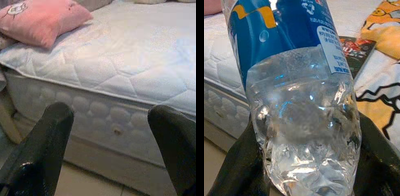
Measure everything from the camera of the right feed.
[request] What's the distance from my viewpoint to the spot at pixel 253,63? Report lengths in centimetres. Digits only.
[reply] 6.9
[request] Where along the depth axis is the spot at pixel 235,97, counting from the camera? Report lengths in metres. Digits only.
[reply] 0.433
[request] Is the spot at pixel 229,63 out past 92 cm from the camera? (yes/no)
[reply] No.
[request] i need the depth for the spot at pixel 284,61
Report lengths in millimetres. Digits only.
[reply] 68
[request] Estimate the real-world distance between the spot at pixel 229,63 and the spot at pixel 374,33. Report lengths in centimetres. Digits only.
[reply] 39.6
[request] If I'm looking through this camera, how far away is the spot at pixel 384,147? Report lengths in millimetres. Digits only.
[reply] 64
